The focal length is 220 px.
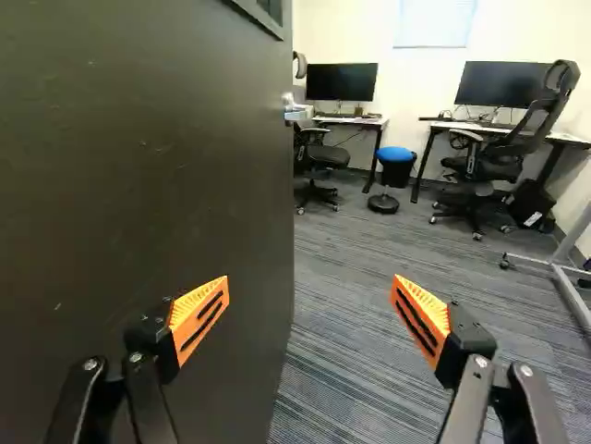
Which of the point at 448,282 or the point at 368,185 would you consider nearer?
the point at 448,282

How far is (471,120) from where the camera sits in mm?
2271

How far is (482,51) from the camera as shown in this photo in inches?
80.32

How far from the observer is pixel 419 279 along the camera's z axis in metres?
1.459

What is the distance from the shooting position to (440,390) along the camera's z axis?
0.917 meters

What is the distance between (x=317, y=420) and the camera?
32.89 inches

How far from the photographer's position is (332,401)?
2.904ft

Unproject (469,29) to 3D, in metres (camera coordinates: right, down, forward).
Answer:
(1.573, -1.921, 2.009)

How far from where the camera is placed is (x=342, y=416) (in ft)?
2.773

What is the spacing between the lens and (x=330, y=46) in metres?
2.572

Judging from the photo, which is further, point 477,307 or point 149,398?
point 477,307

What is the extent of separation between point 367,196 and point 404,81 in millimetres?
1313

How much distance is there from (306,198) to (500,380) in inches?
88.17

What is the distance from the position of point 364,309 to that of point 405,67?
2588 millimetres

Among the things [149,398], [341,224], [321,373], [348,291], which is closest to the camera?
[149,398]

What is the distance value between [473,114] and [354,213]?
165.7 cm

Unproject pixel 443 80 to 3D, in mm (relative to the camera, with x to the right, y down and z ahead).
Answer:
(1469, -1582, 2271)

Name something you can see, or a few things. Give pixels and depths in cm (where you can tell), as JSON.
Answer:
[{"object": "dark door", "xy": [149, 185]}, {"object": "blue-topped stool", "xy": [396, 166]}, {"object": "monitor", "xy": [342, 82], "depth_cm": 246.3}]
